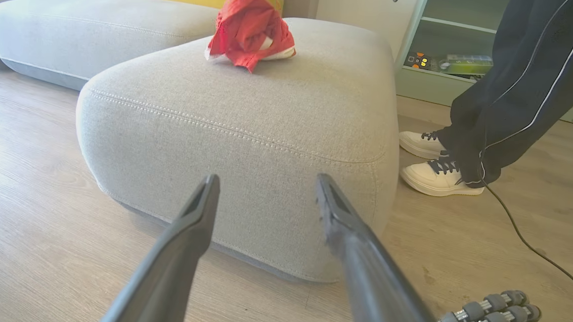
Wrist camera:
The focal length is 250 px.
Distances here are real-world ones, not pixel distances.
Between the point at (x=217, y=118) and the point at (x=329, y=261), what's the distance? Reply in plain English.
The straight-line distance between the point at (x=217, y=118) and the point at (x=329, y=261) is 263 mm.
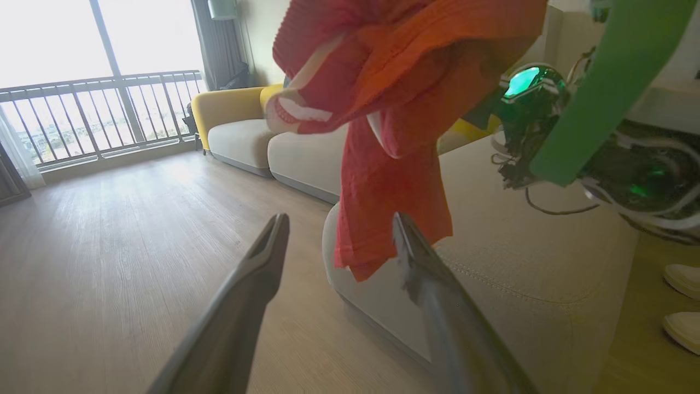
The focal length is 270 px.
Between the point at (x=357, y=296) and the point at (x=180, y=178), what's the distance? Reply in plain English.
The straight-line distance between the point at (x=357, y=296) and the point at (x=180, y=178) is 2032 mm.
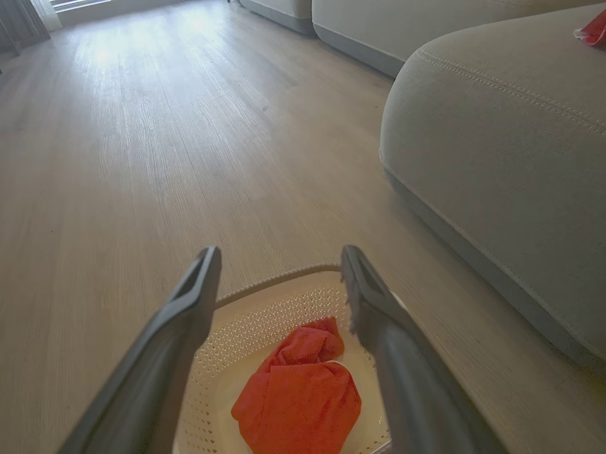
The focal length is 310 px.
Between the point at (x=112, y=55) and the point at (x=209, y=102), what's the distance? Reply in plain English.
The straight-line distance between the point at (x=112, y=55) and the point at (x=209, y=102) is 1040 mm.
